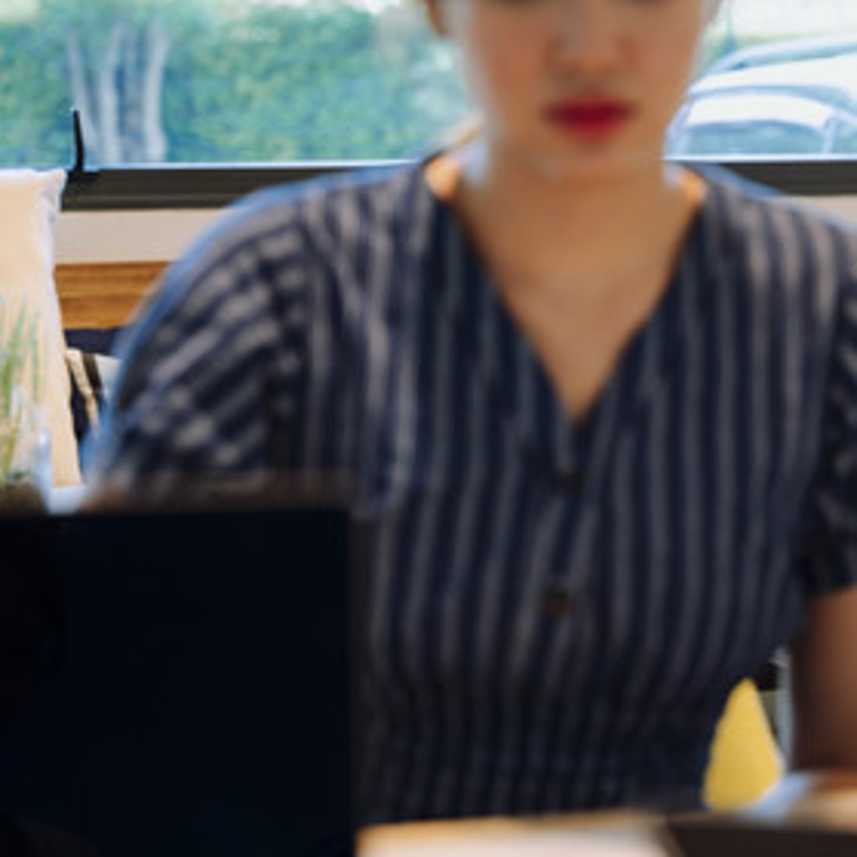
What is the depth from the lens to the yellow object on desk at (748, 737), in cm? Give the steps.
Edges: (750, 679), (724, 811)
Actual size across the line of sight ≈ 11.0 cm
Size in pixels = √((750 - 724)² + (811 - 679)²) = 135 px
Focal length ≈ 1760 px
Distance = focal length · actual size / size in pixels = 1760 · 11.0 / 135 = 143.4 cm
